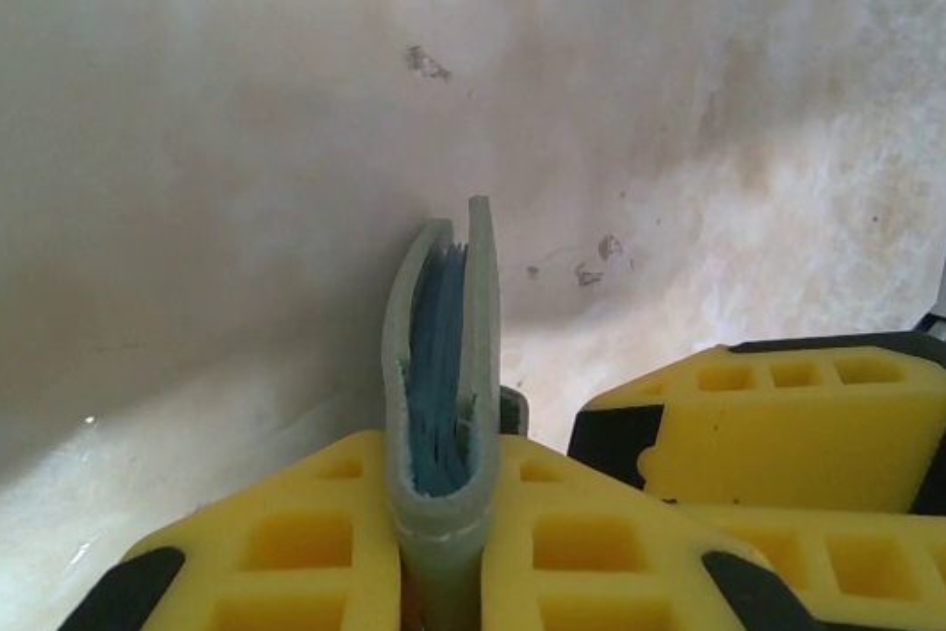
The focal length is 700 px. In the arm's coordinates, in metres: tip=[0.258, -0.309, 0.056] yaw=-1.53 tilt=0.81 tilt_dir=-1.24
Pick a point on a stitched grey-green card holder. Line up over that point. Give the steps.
Stitched grey-green card holder: at (440, 323)
Where the gripper would land: (279, 378)
Gap right in the image ≈ 0.006 m
Gap up in the image ≈ 0.019 m
Image right, in the arm's axes = (cos(yaw), sin(yaw)) = (cos(-1.53), sin(-1.53)) = (0.041, -0.999)
Image up, in the arm's axes = (-sin(yaw), cos(yaw)) = (0.999, 0.041)
Move = gap right × image right + gap up × image up = 0.006 × (0.041, -0.999) + 0.019 × (0.999, 0.041) = (0.019, -0.005) m
New position = tip + move = (0.258, -0.309) + (0.019, -0.005) = (0.277, -0.314) m
Distance to move = √(0.019² + (-0.005)²) = 0.01965 m
Lined up before moving (within 0.02 m)? 0.01965 < 0.02, so yes
